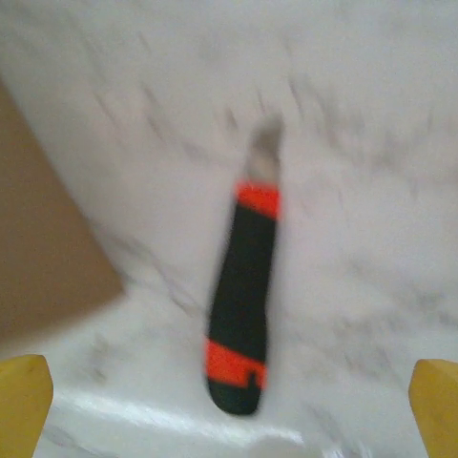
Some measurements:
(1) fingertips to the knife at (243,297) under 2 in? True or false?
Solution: false
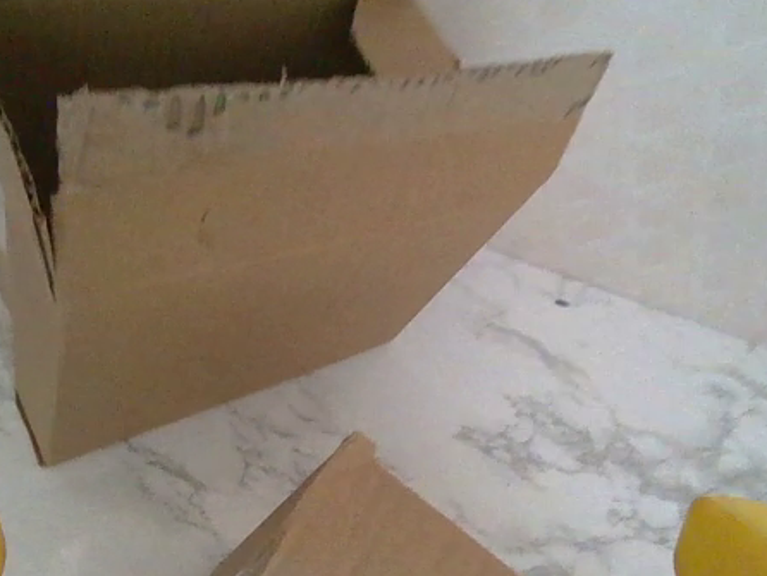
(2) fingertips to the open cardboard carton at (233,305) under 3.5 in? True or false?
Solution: false
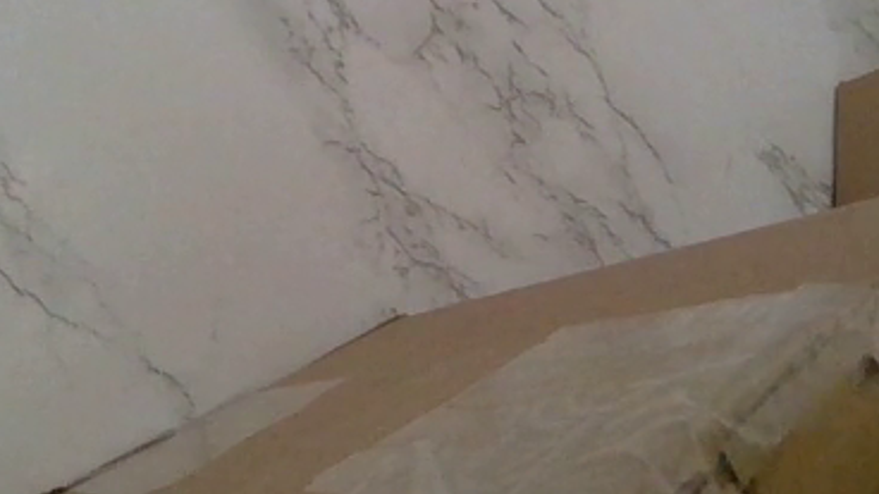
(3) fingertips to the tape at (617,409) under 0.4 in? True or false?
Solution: false
